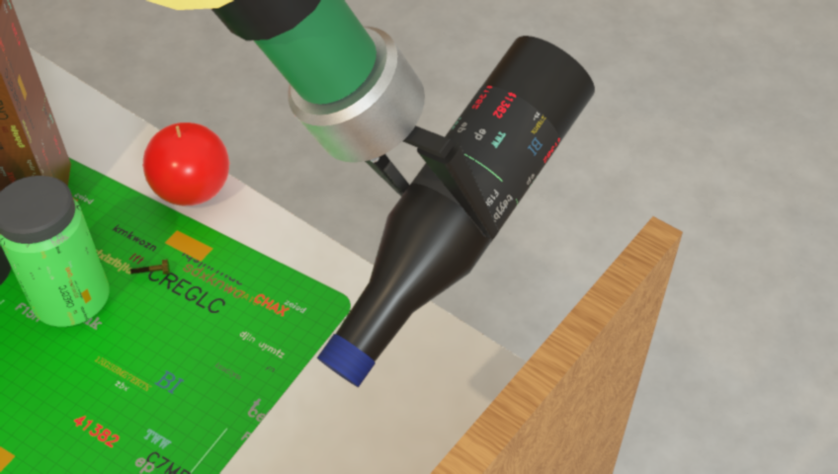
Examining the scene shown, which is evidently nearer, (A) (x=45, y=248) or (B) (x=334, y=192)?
(A) (x=45, y=248)

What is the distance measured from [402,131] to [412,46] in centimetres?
148.2

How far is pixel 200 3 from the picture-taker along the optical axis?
42.7 cm

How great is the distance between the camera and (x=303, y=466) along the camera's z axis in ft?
2.417

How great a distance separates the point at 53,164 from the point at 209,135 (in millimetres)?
131

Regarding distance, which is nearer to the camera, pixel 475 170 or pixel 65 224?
pixel 475 170

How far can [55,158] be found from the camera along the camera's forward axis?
87.8 centimetres

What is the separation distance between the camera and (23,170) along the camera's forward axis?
0.825 m

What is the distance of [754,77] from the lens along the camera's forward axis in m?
1.921

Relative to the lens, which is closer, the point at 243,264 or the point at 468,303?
the point at 243,264

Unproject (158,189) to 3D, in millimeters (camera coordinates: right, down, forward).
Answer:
(-213, -39, 860)

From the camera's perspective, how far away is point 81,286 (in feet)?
2.575

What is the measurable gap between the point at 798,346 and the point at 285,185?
2.768 ft

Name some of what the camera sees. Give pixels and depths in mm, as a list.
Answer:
- bolt (153, 269): 841 mm
- jar (51, 251): 744 mm

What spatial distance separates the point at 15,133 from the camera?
2.611 ft

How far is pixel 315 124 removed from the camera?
517 millimetres

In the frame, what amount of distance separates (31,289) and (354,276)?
24.5 cm

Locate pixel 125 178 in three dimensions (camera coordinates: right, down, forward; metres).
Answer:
(-0.256, -0.051, 0.917)
